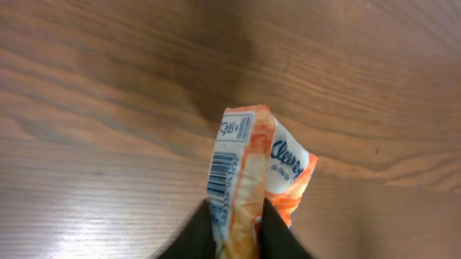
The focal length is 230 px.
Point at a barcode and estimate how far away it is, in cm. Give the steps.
Position in the image: (223, 157)
Endpoints: (213, 213), (224, 152)
Apparent size = √((224 − 213)² + (213 − 152)²) = 62 px
Physical size ≈ 2.0 cm
Distance from the camera = focal length × physical size ÷ apparent size = 230 × 2.0 ÷ 62 = 7.4 cm
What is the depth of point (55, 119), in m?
0.15
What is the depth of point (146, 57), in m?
0.17
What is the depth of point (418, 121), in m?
0.31
